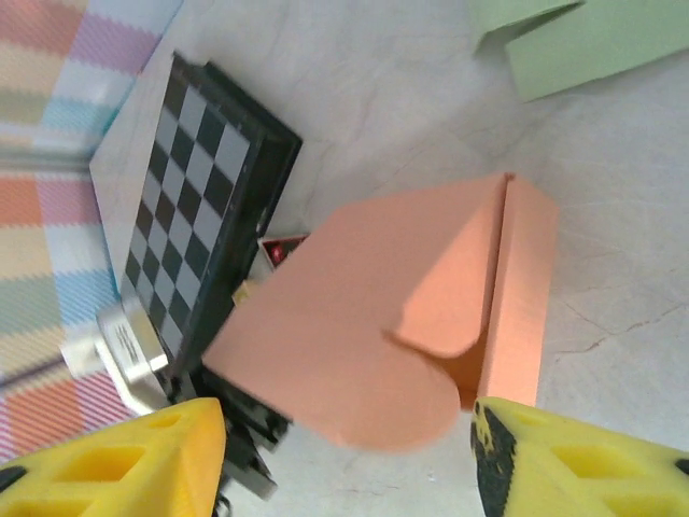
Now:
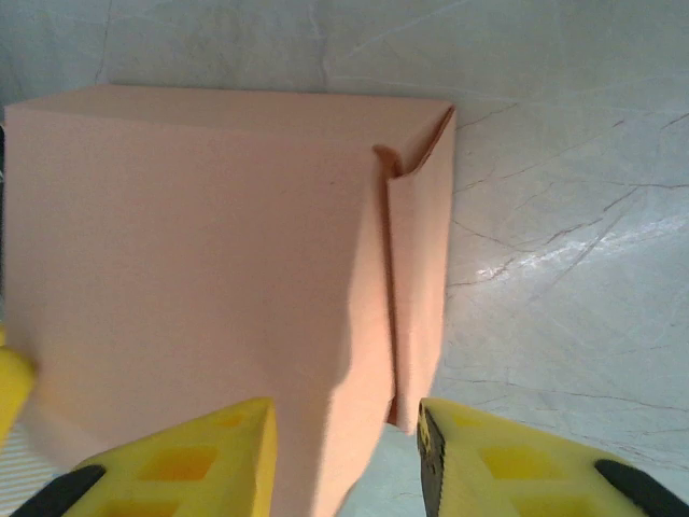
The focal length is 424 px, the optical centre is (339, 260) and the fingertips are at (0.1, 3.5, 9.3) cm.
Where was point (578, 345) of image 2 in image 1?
[639, 408]
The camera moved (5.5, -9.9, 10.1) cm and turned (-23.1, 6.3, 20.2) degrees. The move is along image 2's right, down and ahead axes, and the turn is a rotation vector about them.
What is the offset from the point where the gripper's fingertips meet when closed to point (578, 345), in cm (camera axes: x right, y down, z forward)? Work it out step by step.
Match in image 1: (639, 408)
Lens distortion: small
Without the rotation = (639, 408) rotated by (23.1, -6.3, -20.2) degrees = (573, 136)
Parallax in y = 136 - 345 = -209 px
Pixels from centre = 136 - 260 = -124 px
Depth = (focal length × move down - pixels from centre × move ahead) / parallax = (424 × (-9.9) - (-124) × 10.1) / (-209) = (-4197.6 - (-1252.4)) / (-209) = -2945.2 / (-209) = 14.1 cm
Right of the camera = (x - centre x) × depth / focal length = (578 - 339) × 14.1 / 424 = 7.9 cm
Down from the camera = (y - centre y) × depth / focal length = (345 - 260) × 14.1 / 424 = 2.8 cm
From the fingertips = (right, down, depth) - fingertips = (7.9, 2.8, 14.1) - (0.1, 3.5, 9.3) = (7.8, -0.7, 4.8) cm
Between the fingers? no
